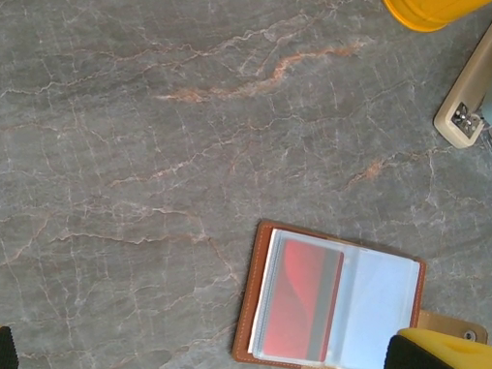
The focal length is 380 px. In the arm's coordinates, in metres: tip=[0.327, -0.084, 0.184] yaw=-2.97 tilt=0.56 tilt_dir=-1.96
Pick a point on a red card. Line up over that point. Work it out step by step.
Red card: at (302, 298)
Going straight down, the gripper lands at: (123, 261)
Gap right in the image ≈ 0.131 m
Gap up in the image ≈ -0.034 m
Image right, in the arm's axes = (cos(yaw), sin(yaw)) = (cos(-2.97), sin(-2.97)) = (-0.985, -0.171)
Image up, in the arm's axes = (-sin(yaw), cos(yaw)) = (0.171, -0.985)
Move = gap right × image right + gap up × image up = 0.131 × (-0.985, -0.171) + (-0.034) × (0.171, -0.985) = (-0.135, 0.011) m
Goal = tip + move = (0.327, -0.084) + (-0.135, 0.011) = (0.192, -0.073) m
Distance to move = √((-0.135)² + 0.011²) = 0.135 m
Lined up already (within 0.02 m)? 0.135 ≥ 0.02, so no
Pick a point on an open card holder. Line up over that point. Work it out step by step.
Open card holder: at (329, 304)
Going straight down, the gripper lands at: (123, 261)
Gap right in the image ≈ 0.154 m
Gap up in the image ≈ -0.040 m
Image right, in the arm's axes = (cos(yaw), sin(yaw)) = (cos(-2.97), sin(-2.97)) = (-0.985, -0.171)
Image up, in the arm's axes = (-sin(yaw), cos(yaw)) = (0.171, -0.985)
Move = gap right × image right + gap up × image up = 0.154 × (-0.985, -0.171) + (-0.040) × (0.171, -0.985) = (-0.159, 0.013) m
Goal = tip + move = (0.327, -0.084) + (-0.159, 0.013) = (0.168, -0.071) m
Distance to move = √((-0.159)² + 0.013²) = 0.160 m
Lined up already (within 0.02 m)? 0.160 ≥ 0.02, so no
